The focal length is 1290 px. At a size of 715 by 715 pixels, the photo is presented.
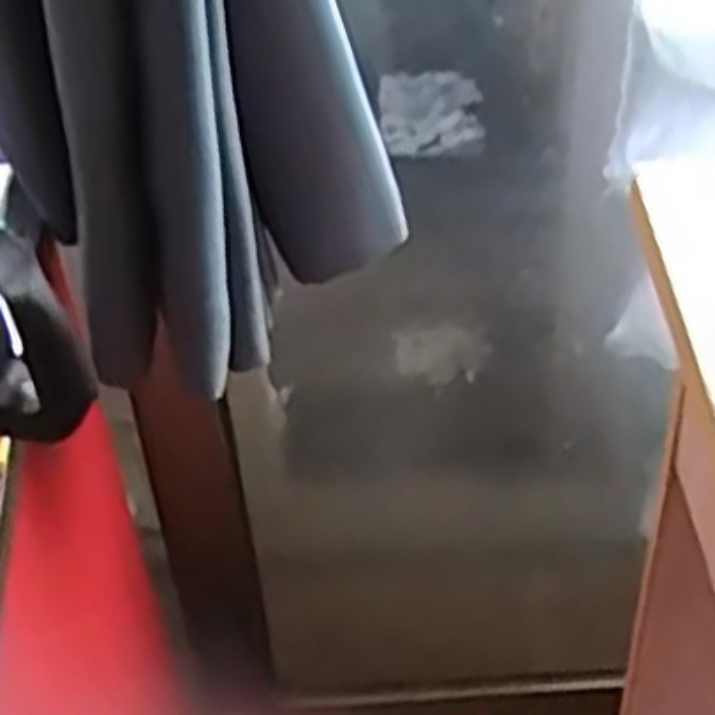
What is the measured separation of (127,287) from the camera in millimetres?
677

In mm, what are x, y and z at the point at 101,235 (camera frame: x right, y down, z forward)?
(-126, -60, 661)

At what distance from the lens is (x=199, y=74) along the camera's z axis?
22.11 inches

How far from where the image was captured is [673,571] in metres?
0.820

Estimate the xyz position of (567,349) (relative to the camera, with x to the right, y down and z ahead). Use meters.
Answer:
(0.164, -0.006, 1.000)

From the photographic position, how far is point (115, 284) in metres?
0.673

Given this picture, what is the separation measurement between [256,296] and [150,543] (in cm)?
77.8

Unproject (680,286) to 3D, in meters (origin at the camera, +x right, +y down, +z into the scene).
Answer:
(0.142, -0.032, 0.562)

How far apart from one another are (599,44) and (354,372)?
473 millimetres

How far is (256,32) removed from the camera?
586 mm

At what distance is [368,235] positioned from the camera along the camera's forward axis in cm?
72.6

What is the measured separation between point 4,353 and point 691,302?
306 millimetres

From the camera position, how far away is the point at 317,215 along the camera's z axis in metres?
0.698

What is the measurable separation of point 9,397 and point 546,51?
57.9 centimetres

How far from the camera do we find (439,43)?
0.954m

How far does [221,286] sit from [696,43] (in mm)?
564

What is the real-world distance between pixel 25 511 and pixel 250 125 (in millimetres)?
309

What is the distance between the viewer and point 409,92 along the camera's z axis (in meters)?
1.185

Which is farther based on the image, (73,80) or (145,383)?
(145,383)
